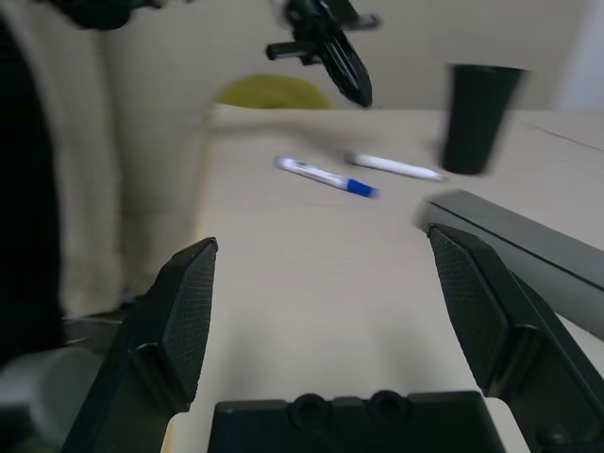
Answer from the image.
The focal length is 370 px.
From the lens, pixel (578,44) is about 105 centimeters away.
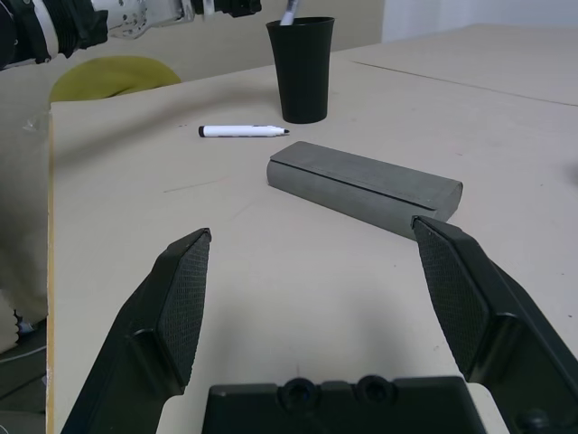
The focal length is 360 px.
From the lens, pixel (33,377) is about 96 centimeters away.
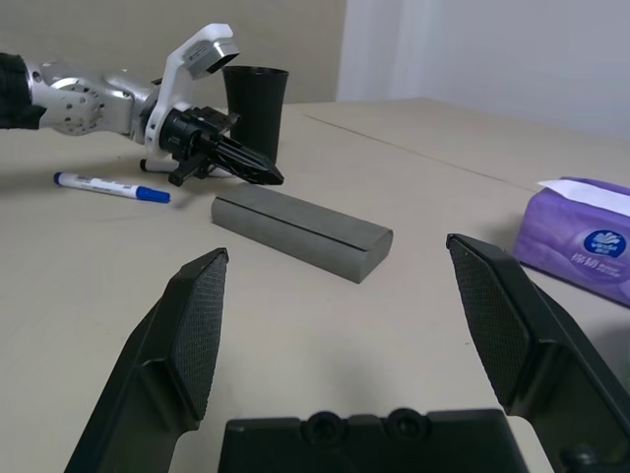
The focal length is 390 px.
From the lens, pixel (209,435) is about 17 centimeters away.
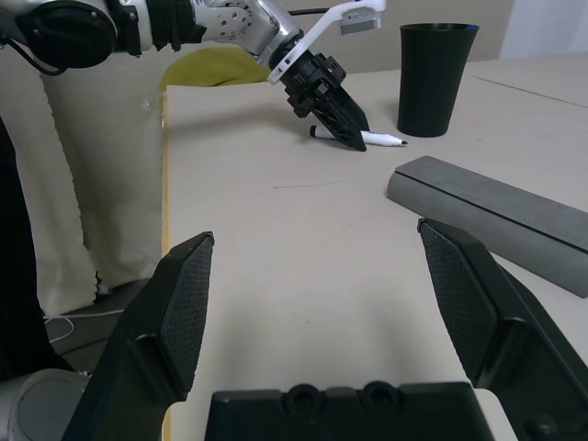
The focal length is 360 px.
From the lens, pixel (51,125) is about 81 centimeters away.
